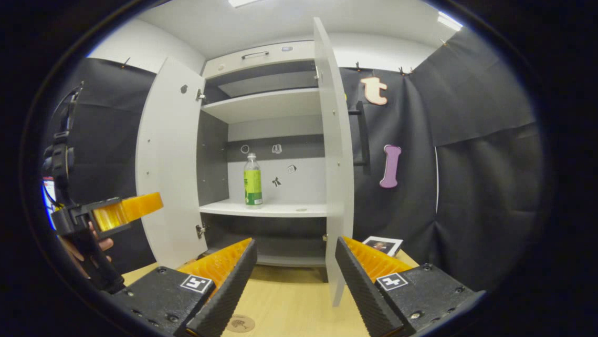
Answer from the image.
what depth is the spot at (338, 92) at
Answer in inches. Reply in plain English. The z-distance from the camera to the spot at (338, 92) is 9.8 in.
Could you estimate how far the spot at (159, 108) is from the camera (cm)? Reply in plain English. The camera is separated from the spot at (159, 108) by 35.2 cm.
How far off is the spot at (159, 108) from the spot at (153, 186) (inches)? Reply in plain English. The spot at (153, 186) and the spot at (159, 108) sit about 10.7 in from each other.
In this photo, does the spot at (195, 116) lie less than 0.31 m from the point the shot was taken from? No
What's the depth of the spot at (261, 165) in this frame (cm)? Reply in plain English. The spot at (261, 165) is at a depth of 81.7 cm.
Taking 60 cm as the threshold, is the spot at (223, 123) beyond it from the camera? Yes
